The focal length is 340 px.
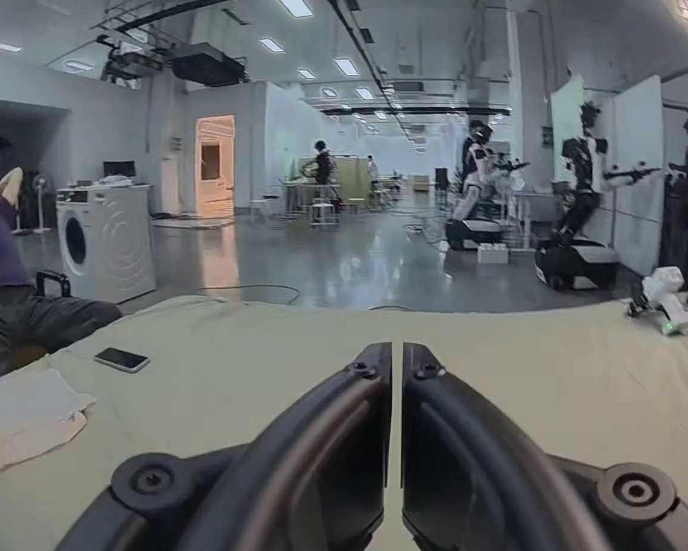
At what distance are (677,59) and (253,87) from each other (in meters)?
9.82

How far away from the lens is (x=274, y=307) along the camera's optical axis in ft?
3.72

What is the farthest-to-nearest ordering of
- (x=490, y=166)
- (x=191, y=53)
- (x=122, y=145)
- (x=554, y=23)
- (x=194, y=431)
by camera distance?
(x=122, y=145)
(x=191, y=53)
(x=554, y=23)
(x=490, y=166)
(x=194, y=431)

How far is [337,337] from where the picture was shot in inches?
35.76

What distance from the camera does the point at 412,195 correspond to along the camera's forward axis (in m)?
6.72

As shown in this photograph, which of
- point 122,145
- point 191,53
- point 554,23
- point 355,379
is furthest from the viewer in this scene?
point 122,145

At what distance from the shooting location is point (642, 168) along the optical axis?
1859 millimetres

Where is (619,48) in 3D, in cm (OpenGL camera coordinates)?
(569.6, 452.9, -429.6)

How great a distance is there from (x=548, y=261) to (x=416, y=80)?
6340 millimetres

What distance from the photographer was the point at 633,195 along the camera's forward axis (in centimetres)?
227.5

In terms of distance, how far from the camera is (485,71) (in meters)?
5.93

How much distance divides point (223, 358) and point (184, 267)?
10.098 feet

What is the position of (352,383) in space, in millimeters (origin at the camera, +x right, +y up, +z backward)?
(2, -30, -92)

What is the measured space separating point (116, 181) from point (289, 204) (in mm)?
4766

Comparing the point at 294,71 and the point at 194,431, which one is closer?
the point at 194,431

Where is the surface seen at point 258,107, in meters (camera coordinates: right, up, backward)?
(-1.904, 3.379, -6.390)

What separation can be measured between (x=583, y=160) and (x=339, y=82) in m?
6.54

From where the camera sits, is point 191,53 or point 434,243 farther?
point 191,53

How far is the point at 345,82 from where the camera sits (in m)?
7.05

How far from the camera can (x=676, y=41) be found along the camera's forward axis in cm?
358.4

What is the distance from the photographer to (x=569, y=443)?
1.436 feet

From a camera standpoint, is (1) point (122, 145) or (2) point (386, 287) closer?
(2) point (386, 287)

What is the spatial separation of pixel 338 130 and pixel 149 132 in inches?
170.83
